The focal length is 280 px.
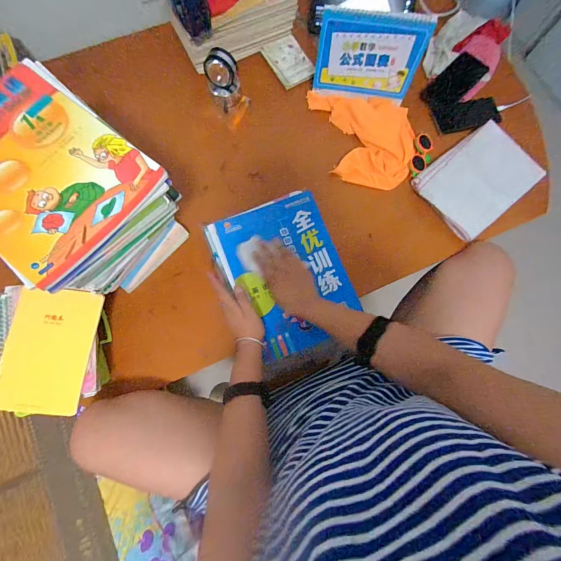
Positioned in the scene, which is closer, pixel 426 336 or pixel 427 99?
pixel 426 336

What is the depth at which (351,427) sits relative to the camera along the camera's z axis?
0.955 ft

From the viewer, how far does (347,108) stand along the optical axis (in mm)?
647

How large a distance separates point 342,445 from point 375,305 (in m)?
0.49

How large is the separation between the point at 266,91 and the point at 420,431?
0.73 meters

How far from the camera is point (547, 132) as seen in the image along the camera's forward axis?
62.8cm

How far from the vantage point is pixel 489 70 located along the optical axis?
647 millimetres

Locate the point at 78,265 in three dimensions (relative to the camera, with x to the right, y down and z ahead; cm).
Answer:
(-25.0, -1.8, 35.2)

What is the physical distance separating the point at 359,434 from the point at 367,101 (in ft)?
2.23

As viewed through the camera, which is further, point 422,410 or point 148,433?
point 148,433

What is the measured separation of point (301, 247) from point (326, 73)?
38.4 centimetres

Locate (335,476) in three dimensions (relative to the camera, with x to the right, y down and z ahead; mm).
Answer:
(48, 168, 244)

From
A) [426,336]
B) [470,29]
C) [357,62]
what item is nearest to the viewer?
[426,336]

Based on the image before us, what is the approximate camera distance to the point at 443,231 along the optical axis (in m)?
0.61

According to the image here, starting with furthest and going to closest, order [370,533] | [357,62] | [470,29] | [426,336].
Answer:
1. [470,29]
2. [357,62]
3. [426,336]
4. [370,533]

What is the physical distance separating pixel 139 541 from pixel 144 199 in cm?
84.2

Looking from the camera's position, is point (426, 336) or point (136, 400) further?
point (136, 400)

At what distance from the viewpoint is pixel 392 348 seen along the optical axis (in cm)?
40.9

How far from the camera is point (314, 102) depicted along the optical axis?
65.2cm

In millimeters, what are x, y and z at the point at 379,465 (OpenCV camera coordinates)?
(82, 153, 235)

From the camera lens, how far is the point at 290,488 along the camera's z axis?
10.01 inches

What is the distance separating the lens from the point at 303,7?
0.68 meters

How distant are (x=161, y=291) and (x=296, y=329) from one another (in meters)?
0.29
